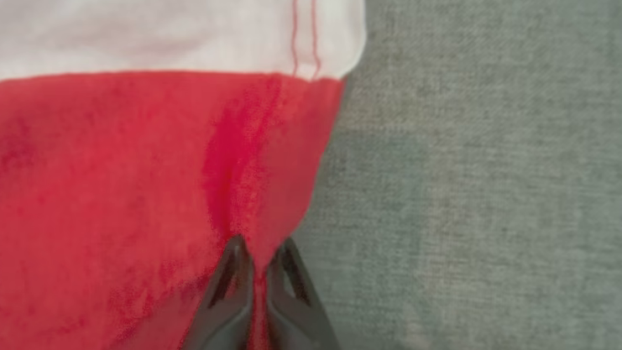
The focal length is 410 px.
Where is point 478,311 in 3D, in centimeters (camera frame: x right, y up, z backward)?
(3.8, -3.1, -9.8)

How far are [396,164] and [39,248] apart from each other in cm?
8.8

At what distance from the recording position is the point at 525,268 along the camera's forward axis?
100mm

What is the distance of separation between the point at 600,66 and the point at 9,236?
0.477 feet

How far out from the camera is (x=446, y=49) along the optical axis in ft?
0.343

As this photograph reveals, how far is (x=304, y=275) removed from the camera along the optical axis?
0.275 feet

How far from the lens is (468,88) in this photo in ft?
0.340

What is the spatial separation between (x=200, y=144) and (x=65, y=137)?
0.110 feet

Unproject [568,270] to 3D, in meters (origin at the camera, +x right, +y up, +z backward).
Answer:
(0.058, -0.022, -0.101)

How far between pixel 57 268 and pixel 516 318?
0.108 metres

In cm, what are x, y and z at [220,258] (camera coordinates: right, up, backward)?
(-2.0, -1.8, -8.8)

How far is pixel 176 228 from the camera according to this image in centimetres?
9.3

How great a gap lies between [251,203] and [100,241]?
0.038 m

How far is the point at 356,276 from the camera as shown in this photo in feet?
0.319

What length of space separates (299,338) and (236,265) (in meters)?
0.024

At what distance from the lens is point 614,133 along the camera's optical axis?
4.14 inches

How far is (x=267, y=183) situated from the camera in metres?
0.095

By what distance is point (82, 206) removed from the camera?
0.093 meters
